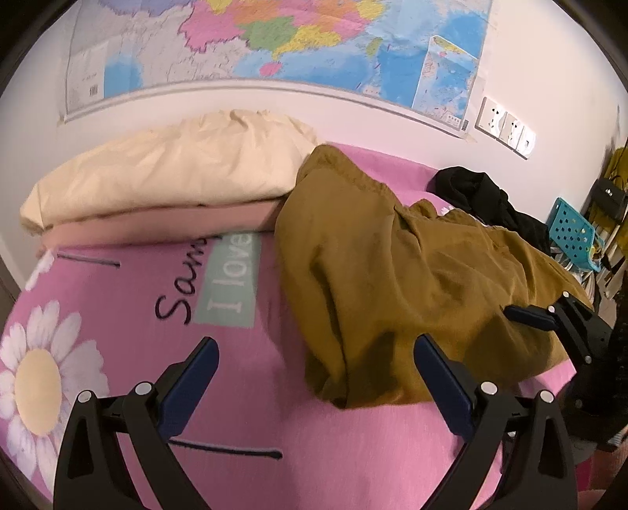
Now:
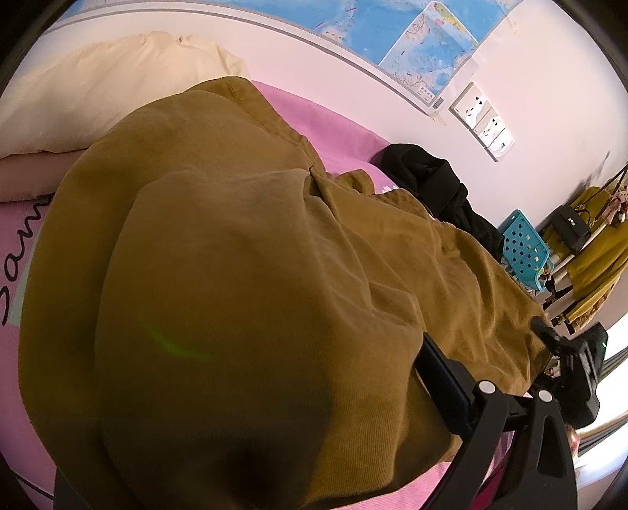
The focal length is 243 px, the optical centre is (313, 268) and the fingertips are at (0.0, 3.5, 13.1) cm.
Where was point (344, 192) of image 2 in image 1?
[420, 221]
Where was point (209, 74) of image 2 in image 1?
[301, 146]
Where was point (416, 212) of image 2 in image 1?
[470, 224]
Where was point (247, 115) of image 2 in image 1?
[342, 178]
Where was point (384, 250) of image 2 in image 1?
[455, 254]
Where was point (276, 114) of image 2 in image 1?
[360, 171]
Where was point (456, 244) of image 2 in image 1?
[505, 242]
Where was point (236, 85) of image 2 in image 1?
[330, 155]
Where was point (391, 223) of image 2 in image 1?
[456, 235]
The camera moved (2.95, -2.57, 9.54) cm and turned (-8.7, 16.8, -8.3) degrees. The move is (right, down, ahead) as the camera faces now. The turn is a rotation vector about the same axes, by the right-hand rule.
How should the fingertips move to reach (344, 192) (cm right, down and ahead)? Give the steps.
Same point in image 1: (420, 221)
Lens distortion: small
Without the rotation = (420, 221) rotated by (8.7, -16.8, 8.3) degrees = (353, 197)
Disparity in x = 353 − 344 = 9 px, too small to triangulate
Estimated depth ≈ 16.1 cm
Right of the camera ≈ 2.1 cm
Down from the camera ≈ -5.3 cm
Offset = (right, down, depth) − fingertips = (2.1, -5.3, 16.1) − (0.0, 3.5, 13.1) = (2.1, -8.8, 3.0) cm
If I closed now, would that point be between the fingertips? no
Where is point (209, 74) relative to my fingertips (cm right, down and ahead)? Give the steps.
Same point in image 1: (301, 146)
Lens distortion: too large to triangulate
Estimated depth ≈ 14.8 cm
Right of the camera ≈ -9.2 cm
Down from the camera ≈ -17.2 cm
Offset = (right, down, depth) − fingertips = (-9.2, -17.2, 14.8) − (0.0, 3.5, 13.1) = (-9.2, -20.7, 1.7) cm
If I closed now, would that point be between the fingertips? no
